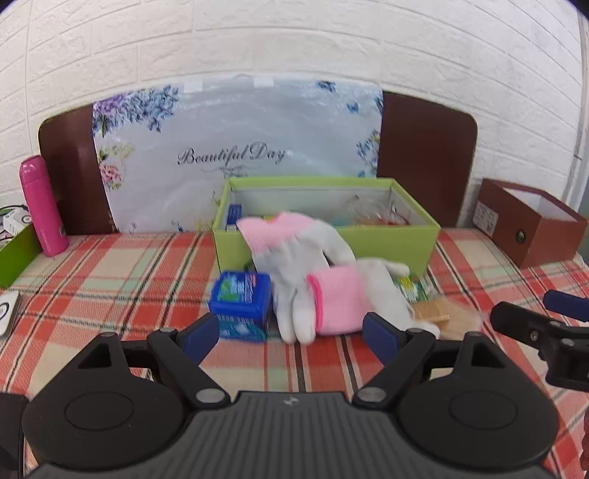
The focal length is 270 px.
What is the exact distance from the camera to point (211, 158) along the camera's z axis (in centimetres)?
39.9

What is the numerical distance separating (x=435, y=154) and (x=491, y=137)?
17.4cm

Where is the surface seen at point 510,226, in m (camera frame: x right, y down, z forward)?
(0.412, -0.042, 0.388)

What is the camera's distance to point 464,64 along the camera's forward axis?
0.341 m

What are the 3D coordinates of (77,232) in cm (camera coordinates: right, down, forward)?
(-44.8, -3.5, 44.6)

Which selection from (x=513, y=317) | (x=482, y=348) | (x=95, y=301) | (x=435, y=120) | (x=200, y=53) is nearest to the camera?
(x=482, y=348)

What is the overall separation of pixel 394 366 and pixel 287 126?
1.258 feet

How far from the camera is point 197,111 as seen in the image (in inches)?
14.05

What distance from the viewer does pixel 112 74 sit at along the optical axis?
316 millimetres

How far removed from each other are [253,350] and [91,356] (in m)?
0.208

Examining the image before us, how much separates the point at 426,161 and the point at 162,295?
1.534 ft

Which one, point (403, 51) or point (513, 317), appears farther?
point (403, 51)

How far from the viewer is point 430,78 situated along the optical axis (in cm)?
36.3

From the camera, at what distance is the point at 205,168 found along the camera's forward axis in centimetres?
40.7

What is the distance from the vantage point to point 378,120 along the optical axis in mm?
385

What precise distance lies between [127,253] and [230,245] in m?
0.221

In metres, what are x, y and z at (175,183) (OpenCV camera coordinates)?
(-0.191, -0.108, 0.415)

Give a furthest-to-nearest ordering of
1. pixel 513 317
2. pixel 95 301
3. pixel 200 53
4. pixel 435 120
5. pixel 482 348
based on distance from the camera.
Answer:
pixel 435 120 > pixel 200 53 > pixel 95 301 > pixel 513 317 > pixel 482 348

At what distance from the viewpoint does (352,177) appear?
1.409 feet

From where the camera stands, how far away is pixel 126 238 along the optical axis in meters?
0.429

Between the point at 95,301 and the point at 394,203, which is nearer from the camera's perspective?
the point at 95,301

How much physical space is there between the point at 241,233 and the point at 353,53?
333mm

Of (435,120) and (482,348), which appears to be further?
(435,120)
